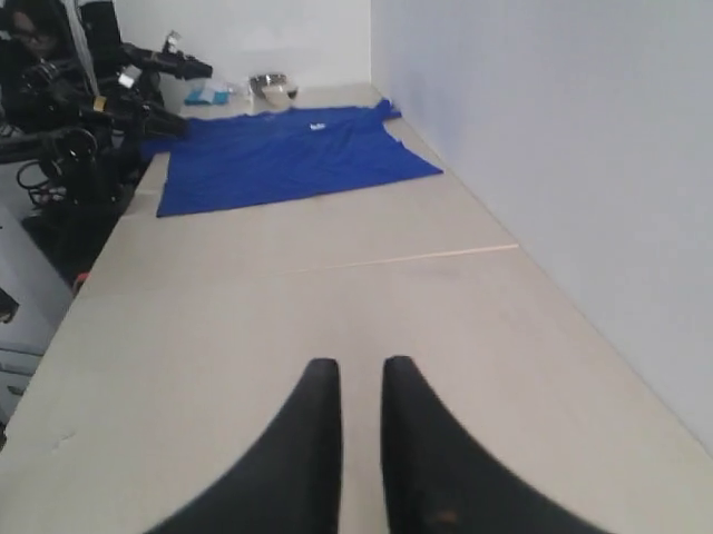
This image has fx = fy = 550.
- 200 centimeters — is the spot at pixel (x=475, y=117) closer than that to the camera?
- Yes.
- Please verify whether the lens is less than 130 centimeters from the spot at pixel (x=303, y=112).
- No.
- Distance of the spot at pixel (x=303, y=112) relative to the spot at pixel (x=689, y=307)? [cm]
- 139.7 centimeters.
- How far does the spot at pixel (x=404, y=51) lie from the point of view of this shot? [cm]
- 153.8 centimeters.
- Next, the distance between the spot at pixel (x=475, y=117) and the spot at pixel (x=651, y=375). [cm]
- 60.0 centimeters.
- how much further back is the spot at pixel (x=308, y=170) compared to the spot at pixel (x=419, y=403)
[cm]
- 118.5 centimeters.
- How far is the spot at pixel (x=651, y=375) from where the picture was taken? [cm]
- 61.3 centimeters.
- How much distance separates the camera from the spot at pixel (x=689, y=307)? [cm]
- 54.3 centimeters.
